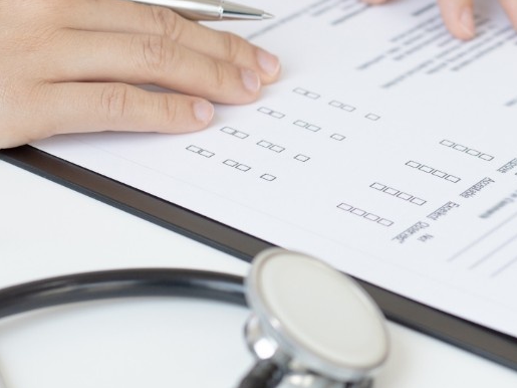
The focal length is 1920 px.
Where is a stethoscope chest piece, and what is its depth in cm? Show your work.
Location: (312, 318)
Edges: (248, 272), (380, 364)
Span in the image = √((380 - 248)² + (364 - 272)²) = 161 px
Physical span ≈ 4.2 cm
Distance from the camera = focal length · physical span / span in the image = 1920 · 4.2 / 161 = 50.1 cm
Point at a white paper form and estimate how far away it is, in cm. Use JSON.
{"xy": [461, 143], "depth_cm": 62.3}
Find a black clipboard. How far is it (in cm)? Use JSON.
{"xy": [480, 334], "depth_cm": 53.6}
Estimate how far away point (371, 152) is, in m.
0.61
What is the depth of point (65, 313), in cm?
54.1
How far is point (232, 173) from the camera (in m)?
0.60
